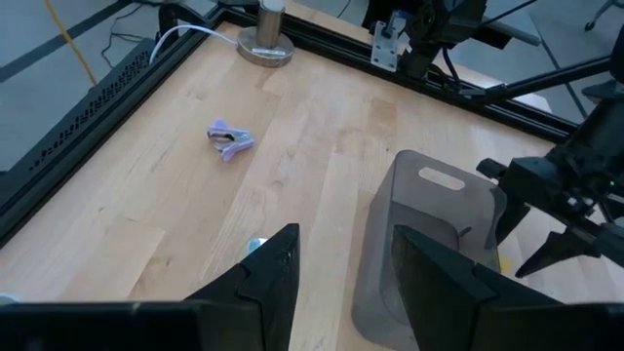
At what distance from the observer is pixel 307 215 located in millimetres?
367

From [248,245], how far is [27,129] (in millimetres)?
1470

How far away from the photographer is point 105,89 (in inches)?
16.64

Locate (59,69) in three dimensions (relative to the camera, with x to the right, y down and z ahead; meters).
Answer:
(-1.232, -0.528, 1.511)

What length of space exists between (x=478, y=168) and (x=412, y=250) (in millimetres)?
359

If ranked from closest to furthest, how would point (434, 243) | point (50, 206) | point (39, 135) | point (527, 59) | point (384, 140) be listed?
point (434, 243) < point (50, 206) < point (384, 140) < point (39, 135) < point (527, 59)

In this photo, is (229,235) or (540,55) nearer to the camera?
(229,235)

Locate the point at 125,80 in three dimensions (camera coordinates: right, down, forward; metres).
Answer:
(-0.266, -0.138, 0.440)

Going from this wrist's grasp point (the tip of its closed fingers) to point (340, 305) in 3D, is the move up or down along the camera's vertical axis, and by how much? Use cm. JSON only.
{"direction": "down", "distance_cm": 10.7}

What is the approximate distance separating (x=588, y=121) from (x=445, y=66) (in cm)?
41.0

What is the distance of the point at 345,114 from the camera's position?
19.69 inches

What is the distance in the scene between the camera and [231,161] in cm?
38.5

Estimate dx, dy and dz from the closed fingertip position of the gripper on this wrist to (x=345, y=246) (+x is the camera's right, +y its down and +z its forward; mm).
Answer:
(25, 57, 246)

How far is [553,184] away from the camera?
11.13 inches

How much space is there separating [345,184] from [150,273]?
240 mm

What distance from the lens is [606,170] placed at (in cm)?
29.1

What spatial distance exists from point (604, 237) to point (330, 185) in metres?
0.274

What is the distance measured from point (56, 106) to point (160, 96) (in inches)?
53.03

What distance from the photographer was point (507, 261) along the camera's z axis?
40.4 centimetres

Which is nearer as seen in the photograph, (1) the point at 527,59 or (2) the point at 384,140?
(2) the point at 384,140

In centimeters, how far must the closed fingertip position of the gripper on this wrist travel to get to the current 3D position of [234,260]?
23.0

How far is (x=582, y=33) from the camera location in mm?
3747

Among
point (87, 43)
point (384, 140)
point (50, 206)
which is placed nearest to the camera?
point (50, 206)

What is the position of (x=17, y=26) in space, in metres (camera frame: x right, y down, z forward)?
(-1.532, -0.783, 1.617)

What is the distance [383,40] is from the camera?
64.3cm

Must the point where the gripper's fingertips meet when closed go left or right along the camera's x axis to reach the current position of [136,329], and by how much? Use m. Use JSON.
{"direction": "left", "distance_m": 0.031}
